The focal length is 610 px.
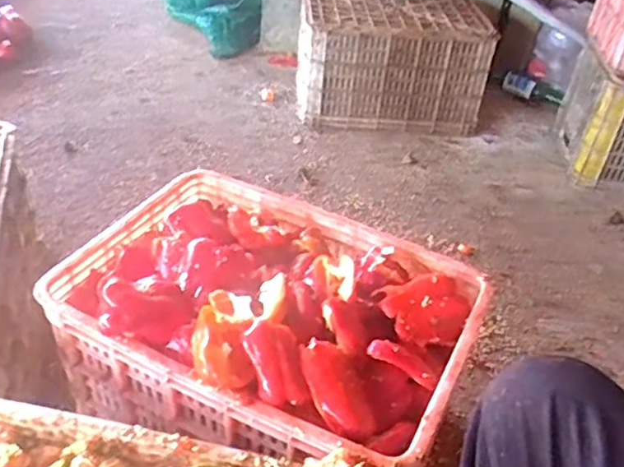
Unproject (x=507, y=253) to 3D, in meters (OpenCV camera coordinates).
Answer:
(0.448, 0.046, 1.397)

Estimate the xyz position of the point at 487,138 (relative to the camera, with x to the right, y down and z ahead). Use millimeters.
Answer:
(514, -278, 1790)

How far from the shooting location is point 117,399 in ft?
2.70

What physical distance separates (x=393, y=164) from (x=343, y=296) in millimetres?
876

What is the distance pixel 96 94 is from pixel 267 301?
50.16 inches

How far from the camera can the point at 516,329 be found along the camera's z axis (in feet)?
3.94

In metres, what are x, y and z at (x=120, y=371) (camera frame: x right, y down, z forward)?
(-0.239, 0.172, 0.763)

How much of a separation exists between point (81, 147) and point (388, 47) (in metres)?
0.82

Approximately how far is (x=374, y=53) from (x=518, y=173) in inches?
19.74

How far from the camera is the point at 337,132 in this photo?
1.70 metres

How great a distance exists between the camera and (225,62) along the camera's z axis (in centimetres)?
201.8

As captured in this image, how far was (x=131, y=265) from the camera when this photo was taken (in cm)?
79.1

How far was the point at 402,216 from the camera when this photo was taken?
1441 mm

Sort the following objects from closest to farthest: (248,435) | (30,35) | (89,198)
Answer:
(248,435) < (89,198) < (30,35)

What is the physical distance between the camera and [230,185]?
3.206ft

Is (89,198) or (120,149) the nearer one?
(89,198)

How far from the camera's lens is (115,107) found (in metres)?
1.72

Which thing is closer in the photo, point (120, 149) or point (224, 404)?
point (224, 404)

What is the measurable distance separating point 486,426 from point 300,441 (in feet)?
0.70

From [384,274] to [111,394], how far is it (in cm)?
40.2

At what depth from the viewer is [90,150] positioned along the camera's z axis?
1.53 m

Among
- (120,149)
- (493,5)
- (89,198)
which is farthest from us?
(493,5)

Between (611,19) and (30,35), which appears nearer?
(611,19)
